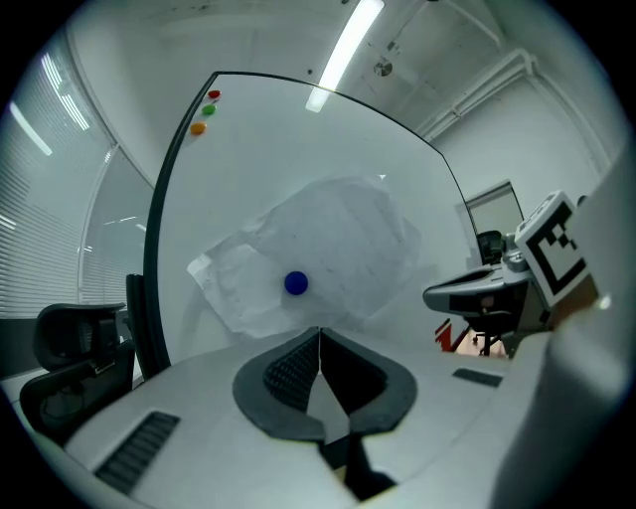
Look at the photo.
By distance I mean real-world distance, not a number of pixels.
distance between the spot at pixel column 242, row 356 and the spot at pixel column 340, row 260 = 7 in
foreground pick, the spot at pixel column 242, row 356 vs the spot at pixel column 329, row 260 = the spot at pixel column 242, row 356
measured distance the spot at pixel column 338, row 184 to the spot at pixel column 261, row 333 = 10 in
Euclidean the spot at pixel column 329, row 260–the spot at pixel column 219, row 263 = 6 in
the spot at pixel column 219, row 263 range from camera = 6 in
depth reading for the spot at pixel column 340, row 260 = 9 in
